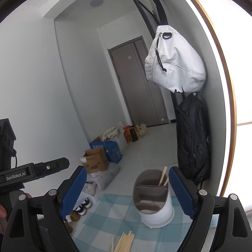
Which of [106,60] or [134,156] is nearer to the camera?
[134,156]

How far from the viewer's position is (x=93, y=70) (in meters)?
1.932

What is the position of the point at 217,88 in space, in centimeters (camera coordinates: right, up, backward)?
(25.1, 11.0, -24.8)

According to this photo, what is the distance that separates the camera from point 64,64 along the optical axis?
1.344 metres

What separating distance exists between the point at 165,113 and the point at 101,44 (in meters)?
2.174

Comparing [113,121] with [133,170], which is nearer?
[133,170]

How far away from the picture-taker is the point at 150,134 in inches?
88.98

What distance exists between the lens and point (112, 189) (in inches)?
43.87

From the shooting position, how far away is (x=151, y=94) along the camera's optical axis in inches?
97.04

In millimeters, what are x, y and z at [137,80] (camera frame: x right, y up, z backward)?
(237, 1000, -2465)

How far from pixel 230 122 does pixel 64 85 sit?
158.6 cm

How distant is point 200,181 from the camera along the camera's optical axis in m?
0.455

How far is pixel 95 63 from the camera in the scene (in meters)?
2.018

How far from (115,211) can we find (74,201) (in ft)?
1.414

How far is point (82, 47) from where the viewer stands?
1.717 m

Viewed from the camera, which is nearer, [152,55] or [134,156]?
[152,55]

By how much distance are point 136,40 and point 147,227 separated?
9.400 feet
